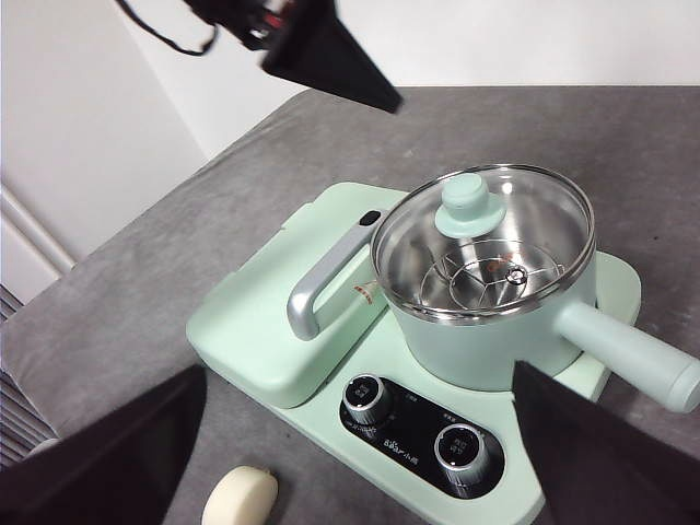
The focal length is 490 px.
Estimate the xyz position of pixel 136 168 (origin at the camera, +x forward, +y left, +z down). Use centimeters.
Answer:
(153.2, 68.8, -28.5)

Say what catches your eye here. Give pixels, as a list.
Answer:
- wire rack (486, 273)

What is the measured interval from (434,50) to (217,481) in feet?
2.440

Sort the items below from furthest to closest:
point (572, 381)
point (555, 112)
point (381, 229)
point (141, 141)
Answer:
point (141, 141), point (555, 112), point (381, 229), point (572, 381)

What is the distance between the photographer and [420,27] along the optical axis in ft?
2.773

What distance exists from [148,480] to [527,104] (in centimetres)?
76.8

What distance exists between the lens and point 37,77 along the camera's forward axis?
4.191 feet

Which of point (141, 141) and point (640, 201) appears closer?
point (640, 201)

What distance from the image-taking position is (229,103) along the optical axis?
1.368 m

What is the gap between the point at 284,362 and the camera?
0.403 meters

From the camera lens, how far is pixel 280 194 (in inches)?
31.55

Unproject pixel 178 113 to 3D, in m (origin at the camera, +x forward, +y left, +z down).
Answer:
(1.581, 0.574, -0.472)

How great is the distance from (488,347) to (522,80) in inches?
24.00

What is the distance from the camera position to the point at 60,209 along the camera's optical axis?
1.403 metres

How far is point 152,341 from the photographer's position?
628mm

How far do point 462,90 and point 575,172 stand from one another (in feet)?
1.091

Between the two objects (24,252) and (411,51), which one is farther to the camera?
(24,252)

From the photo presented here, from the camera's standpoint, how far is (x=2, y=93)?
1232 millimetres
